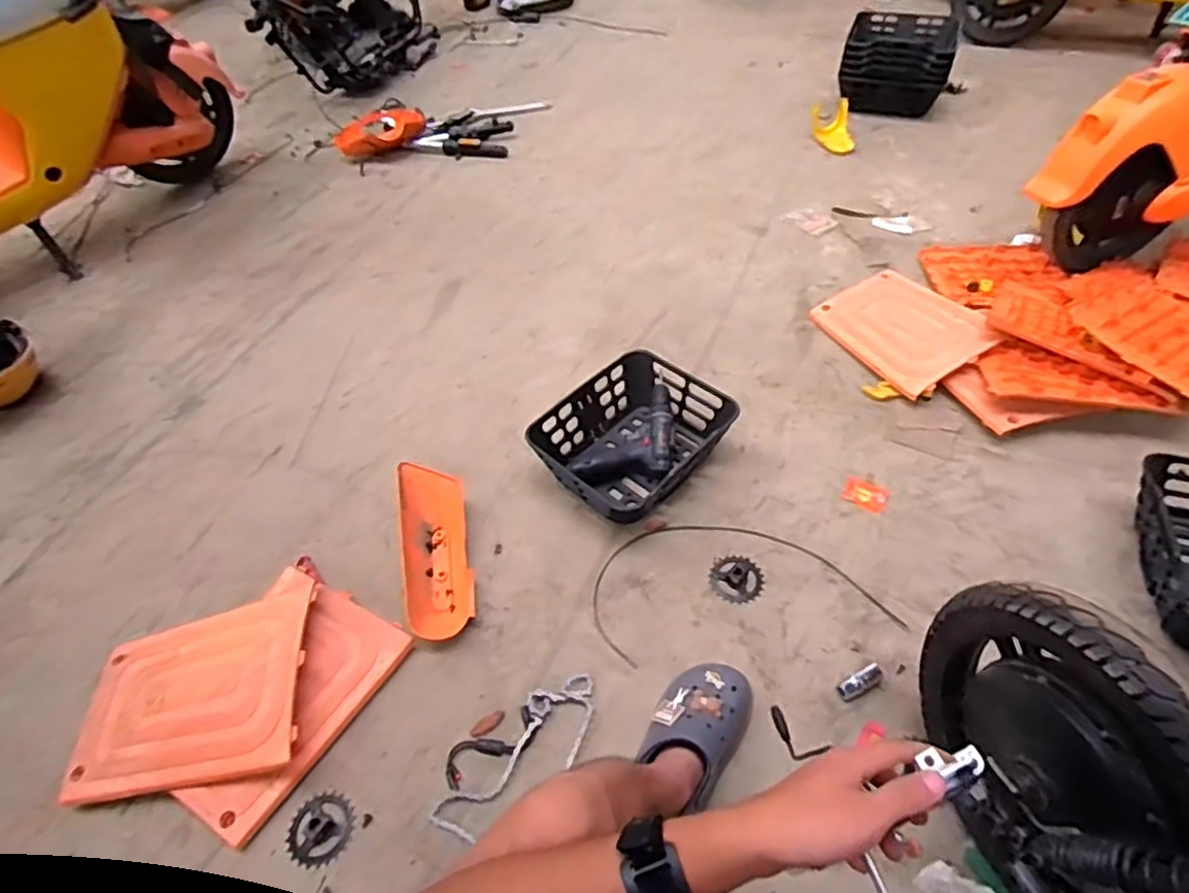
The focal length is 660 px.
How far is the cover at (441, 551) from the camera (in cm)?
110.9
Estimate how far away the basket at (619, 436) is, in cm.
120.5
